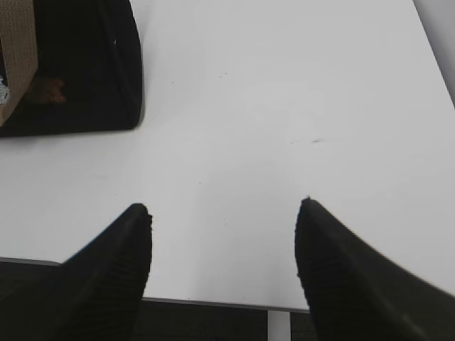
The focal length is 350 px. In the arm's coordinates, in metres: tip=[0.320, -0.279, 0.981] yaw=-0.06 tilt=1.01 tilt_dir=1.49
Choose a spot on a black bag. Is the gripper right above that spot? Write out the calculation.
Black bag: at (84, 71)
Going straight down, the gripper lands at: (214, 323)
Error right in the picture ≈ -0.125 m
Error up in the picture ≈ 0.208 m
Picture right, in the arm's axes = (cos(yaw), sin(yaw)) = (cos(-0.06), sin(-0.06)) = (0.998, -0.060)
Picture up, in the arm's axes = (-sin(yaw), cos(yaw)) = (0.060, 0.998)
Move = error right * picture right + error up * picture up = -0.125 * (0.998, -0.060) + 0.208 * (0.060, 0.998) = (-0.112, 0.215) m
Goal = tip + move = (0.320, -0.279) + (-0.112, 0.215) = (0.208, -0.064) m
Length of the move = sqrt((-0.112)^2 + 0.215^2) = 0.242 m
Lined up (within 0.02 m)? 0.242 >= 0.02, so no
